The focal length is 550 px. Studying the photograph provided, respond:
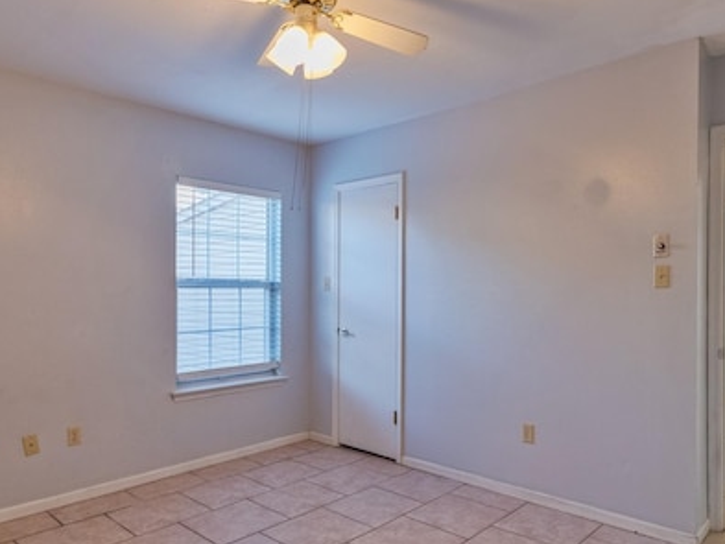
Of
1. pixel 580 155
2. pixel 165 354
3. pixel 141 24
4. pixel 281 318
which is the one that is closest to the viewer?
pixel 141 24

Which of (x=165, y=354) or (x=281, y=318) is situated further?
(x=281, y=318)

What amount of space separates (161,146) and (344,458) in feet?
8.27

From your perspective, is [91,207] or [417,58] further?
[91,207]

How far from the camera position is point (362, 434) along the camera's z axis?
4170 mm

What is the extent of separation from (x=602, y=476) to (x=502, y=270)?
4.22 ft

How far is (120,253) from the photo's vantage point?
11.7 ft

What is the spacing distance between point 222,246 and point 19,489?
193 centimetres

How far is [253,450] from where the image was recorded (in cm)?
416

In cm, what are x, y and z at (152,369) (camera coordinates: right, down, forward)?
(-138, 65, 367)

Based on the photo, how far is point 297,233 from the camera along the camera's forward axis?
4.59m

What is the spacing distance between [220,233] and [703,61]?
10.3 feet

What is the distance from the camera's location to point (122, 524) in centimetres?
296

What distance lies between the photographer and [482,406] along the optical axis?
3.44m

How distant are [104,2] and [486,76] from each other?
1909 mm

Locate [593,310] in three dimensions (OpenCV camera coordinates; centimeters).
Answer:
(126, 21, 297)

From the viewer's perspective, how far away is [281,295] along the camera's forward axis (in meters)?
4.42

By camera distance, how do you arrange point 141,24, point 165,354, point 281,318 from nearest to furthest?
point 141,24 < point 165,354 < point 281,318

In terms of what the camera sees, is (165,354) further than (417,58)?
Yes

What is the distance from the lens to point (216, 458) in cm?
394

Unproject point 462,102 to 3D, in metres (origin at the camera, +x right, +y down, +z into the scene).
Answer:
(0.64, -1.07, 3.55)

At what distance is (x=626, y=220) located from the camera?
2.86m

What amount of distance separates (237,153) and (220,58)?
1310 mm
